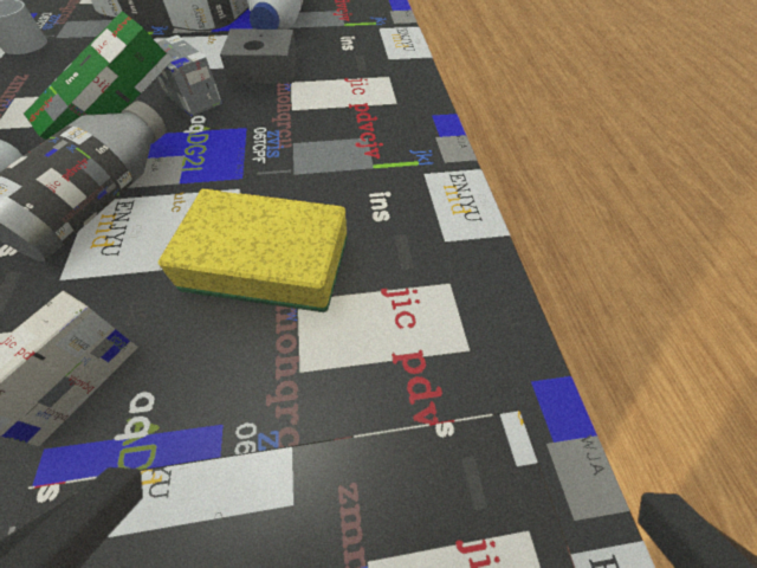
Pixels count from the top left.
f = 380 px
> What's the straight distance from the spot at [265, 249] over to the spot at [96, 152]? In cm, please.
approx. 14.9 centimeters
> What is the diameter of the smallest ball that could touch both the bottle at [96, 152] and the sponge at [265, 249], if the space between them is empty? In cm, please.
approx. 6.9 centimeters
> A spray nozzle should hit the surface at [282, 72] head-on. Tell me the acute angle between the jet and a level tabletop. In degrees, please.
approx. 0 degrees
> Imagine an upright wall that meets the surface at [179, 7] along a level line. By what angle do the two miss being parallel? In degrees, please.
approx. 0 degrees
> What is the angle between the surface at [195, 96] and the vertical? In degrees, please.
approx. 0 degrees
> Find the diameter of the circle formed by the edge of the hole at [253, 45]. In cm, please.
approx. 2.1 centimeters
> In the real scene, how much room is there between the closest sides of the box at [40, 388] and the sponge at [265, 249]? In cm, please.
approx. 4.2 centimeters
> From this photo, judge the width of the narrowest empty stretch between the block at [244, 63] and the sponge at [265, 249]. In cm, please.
approx. 19.4 centimeters
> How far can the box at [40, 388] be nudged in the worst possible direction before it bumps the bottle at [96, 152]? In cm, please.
approx. 7.4 centimeters
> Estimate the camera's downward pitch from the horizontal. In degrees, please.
approx. 57 degrees
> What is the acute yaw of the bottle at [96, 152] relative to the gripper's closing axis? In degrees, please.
approx. 70 degrees
